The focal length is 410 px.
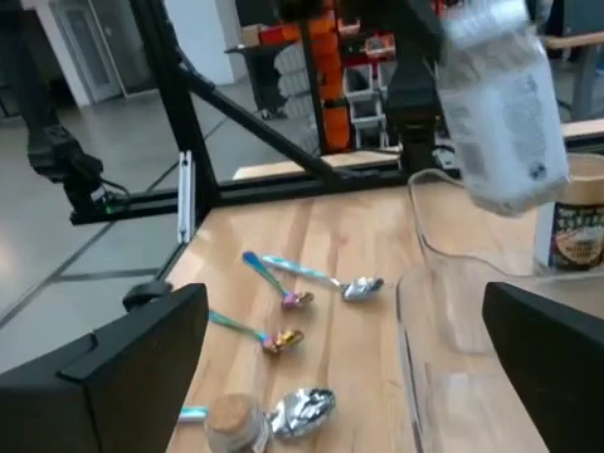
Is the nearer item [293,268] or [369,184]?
[293,268]

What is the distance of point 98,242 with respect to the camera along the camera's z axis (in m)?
2.585

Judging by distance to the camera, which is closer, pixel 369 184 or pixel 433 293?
pixel 433 293

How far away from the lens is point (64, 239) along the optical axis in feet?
8.930

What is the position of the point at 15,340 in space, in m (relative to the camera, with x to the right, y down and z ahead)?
(-1.305, 0.519, 1.845)

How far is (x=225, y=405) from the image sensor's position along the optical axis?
27.7cm

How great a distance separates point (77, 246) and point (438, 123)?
8.534ft

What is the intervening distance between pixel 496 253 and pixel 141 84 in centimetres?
591.0

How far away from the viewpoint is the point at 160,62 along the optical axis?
0.593 m

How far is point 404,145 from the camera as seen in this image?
636 mm

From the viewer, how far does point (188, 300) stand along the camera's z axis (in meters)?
0.093

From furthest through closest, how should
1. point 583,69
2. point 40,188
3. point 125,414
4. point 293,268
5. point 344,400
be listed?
point 40,188
point 583,69
point 293,268
point 344,400
point 125,414

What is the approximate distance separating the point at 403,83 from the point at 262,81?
10.387 feet

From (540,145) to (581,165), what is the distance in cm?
20.9

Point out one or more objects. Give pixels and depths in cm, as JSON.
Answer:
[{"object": "jar", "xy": [502, 107], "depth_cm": 19.3}]

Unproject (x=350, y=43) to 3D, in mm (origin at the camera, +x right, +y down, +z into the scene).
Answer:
(271, -1024, 2270)

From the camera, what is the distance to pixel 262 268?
515mm

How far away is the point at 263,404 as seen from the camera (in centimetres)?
34.0
